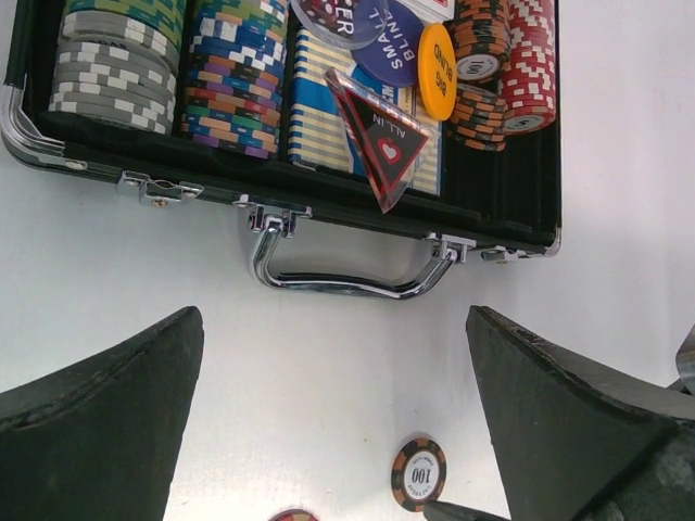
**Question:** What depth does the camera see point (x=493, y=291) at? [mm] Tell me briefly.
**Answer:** That's 317mm.

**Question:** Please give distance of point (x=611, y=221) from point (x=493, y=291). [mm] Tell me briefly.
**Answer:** About 173mm.

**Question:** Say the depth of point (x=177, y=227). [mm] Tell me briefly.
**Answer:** I'd estimate 204mm.

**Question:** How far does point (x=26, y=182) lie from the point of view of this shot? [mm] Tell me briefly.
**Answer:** I'd say 174mm.

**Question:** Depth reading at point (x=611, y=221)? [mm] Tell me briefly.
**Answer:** Point (x=611, y=221) sits about 412mm away.

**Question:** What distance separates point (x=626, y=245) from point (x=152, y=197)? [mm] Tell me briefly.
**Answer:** That's roughly 411mm.

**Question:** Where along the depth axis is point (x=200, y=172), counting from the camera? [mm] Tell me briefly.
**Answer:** 177mm, roughly.

